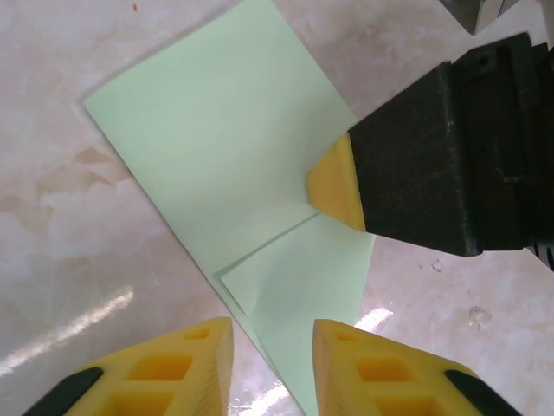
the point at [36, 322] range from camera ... 14cm
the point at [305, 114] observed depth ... 19cm
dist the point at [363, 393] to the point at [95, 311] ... 12cm
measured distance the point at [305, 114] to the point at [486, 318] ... 16cm
